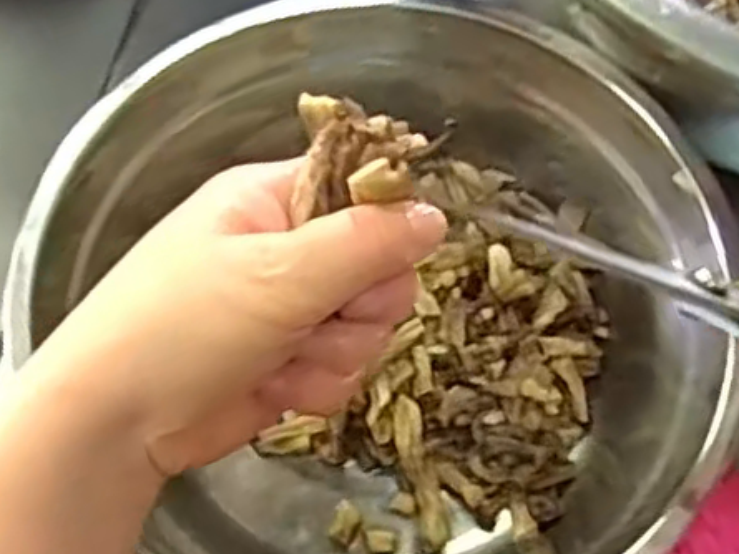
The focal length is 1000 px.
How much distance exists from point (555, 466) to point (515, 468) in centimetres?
1.6

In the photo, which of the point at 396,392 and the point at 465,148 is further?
the point at 465,148

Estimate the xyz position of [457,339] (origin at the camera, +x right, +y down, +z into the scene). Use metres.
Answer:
(0.035, 0.025, 0.394)

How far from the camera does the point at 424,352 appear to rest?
1.293 feet

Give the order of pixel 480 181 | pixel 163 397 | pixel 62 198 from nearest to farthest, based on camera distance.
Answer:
1. pixel 163 397
2. pixel 62 198
3. pixel 480 181

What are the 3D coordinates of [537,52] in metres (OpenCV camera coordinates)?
(0.066, -0.088, 0.401)

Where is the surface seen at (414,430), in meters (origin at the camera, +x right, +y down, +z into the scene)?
(0.018, 0.060, 0.386)

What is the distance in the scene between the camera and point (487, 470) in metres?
0.40

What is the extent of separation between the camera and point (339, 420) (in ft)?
1.31

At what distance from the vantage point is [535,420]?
39.6 centimetres

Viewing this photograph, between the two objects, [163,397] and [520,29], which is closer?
[163,397]

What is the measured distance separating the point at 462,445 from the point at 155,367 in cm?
17.7

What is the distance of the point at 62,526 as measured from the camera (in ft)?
0.85

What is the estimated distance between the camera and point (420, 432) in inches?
15.21

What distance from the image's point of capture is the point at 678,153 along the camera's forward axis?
1.248 feet

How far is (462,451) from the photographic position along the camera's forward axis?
398 millimetres

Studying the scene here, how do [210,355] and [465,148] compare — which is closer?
[210,355]

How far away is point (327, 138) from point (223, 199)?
3.3cm

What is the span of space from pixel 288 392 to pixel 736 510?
20.6 centimetres

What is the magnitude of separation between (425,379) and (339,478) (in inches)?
2.18

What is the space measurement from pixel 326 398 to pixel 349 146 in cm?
7.3

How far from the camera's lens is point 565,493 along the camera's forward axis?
1.284 feet

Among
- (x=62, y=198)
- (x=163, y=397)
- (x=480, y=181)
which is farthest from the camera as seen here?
(x=480, y=181)
